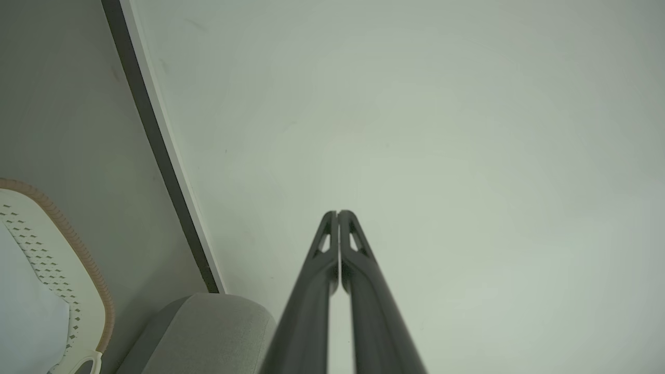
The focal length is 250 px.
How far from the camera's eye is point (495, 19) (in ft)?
1.594

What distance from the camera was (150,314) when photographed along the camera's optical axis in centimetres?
66.0

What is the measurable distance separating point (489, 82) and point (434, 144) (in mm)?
173

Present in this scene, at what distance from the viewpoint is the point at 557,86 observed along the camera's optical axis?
539 mm

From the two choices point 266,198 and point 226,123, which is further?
point 266,198

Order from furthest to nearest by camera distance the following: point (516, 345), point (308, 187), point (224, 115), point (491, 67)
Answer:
point (516, 345)
point (308, 187)
point (224, 115)
point (491, 67)

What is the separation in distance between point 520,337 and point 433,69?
1157 millimetres

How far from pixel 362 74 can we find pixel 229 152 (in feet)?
1.257

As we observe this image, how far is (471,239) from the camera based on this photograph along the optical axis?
77.4 cm

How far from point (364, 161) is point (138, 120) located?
22.44 inches

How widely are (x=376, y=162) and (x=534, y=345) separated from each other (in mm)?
1143

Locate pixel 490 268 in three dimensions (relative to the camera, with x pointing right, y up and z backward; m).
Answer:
(0.524, -0.232, -0.834)

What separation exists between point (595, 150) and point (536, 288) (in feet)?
1.703

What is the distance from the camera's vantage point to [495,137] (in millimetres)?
611

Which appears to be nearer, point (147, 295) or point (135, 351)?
point (135, 351)

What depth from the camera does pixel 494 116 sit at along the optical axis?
1.916ft

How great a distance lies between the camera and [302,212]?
0.751 m

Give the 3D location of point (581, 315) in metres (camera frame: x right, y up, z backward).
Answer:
(0.982, -0.459, -0.952)

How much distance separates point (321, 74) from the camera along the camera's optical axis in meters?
0.555

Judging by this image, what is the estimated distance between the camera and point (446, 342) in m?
1.066

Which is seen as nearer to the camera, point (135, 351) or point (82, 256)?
point (82, 256)

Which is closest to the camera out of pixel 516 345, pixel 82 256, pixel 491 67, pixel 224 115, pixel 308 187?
pixel 82 256

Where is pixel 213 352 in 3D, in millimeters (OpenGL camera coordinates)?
(-262, -337, -544)
